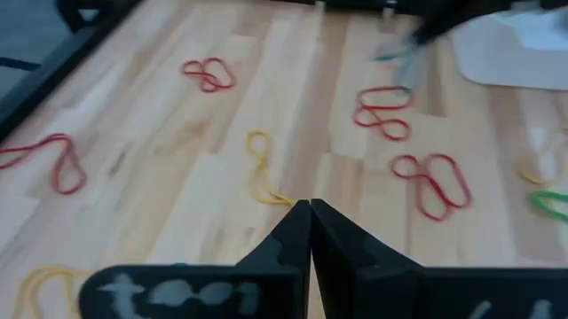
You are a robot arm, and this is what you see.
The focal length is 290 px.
Camera distance of pixel (82, 220)? Measure in millimetres. -> about 274 mm
Camera distance of pixel (387, 232)? Measure in millimetres. -> about 261 mm
Camera distance of pixel (416, 60)? Measure in millimetres. -> about 394 mm
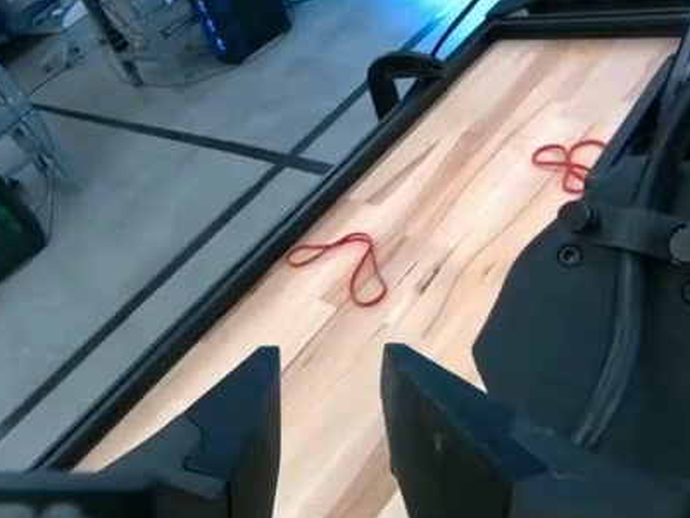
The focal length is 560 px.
Camera distance of pixel (61, 448)? Measure in millimetres. -> about 418 mm
Camera distance of pixel (185, 178)? Measure in millimetres. -> about 2649 mm
Camera distance of pixel (357, 225)? Measure in millimetres. -> about 527 mm
